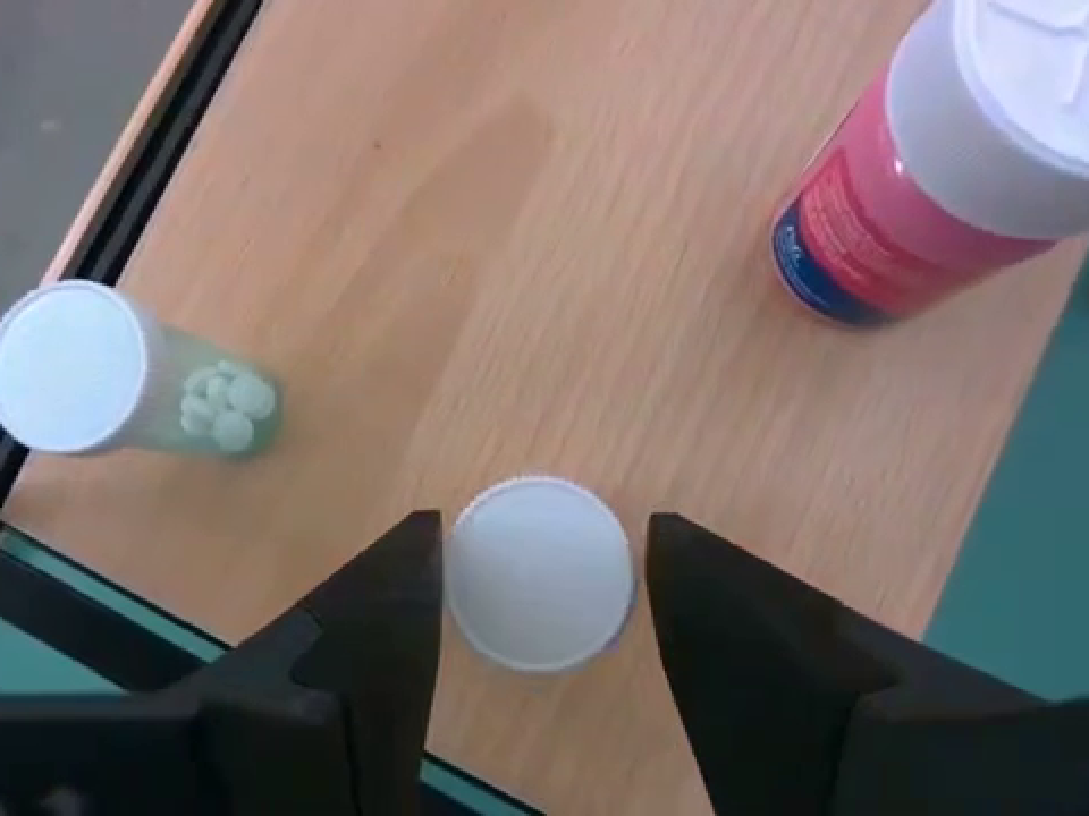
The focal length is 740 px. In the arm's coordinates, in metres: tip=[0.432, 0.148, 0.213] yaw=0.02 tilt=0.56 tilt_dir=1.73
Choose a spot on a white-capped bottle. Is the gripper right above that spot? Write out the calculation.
White-capped bottle: at (538, 574)
Spot straight below the gripper: (548, 543)
Offset right in the image ~ -0.001 m
Offset up in the image ~ -0.005 m
Image right, in the arm's axes = (cos(yaw), sin(yaw)) = (cos(0.02), sin(0.02)) = (1.000, 0.020)
Image up, in the arm's axes = (-sin(yaw), cos(yaw)) = (-0.020, 1.000)
Move = offset right * image right + offset up * image up = -0.001 * (1.000, 0.020) + (-0.005) * (-0.020, 1.000) = (-0.001, -0.005) m
Goal = tip + move = (0.432, 0.148) + (-0.001, -0.005) = (0.431, 0.143) m
Distance to move = sqrt((-0.001)**2 + (-0.005)**2) = 0.005 m
Lined up (within 0.02 m)? 0.005 < 0.02, so yes
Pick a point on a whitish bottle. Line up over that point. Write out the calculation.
Whitish bottle: at (112, 388)
Spot straight below the gripper: (548, 543)
Offset right in the image ~ -0.065 m
Offset up in the image ~ 0.023 m
Image right, in the arm's axes = (cos(yaw), sin(yaw)) = (cos(0.02), sin(0.02)) = (1.000, 0.020)
Image up, in the arm's axes = (-sin(yaw), cos(yaw)) = (-0.020, 1.000)
Move = offset right * image right + offset up * image up = -0.065 * (1.000, 0.020) + 0.023 * (-0.020, 1.000) = (-0.065, 0.022) m
Goal = tip + move = (0.432, 0.148) + (-0.065, 0.022) = (0.367, 0.170) m
Distance to move = sqrt((-0.065)**2 + 0.022**2) = 0.069 m
Lined up before the move (within 0.02 m)? 0.069 >= 0.02, so no
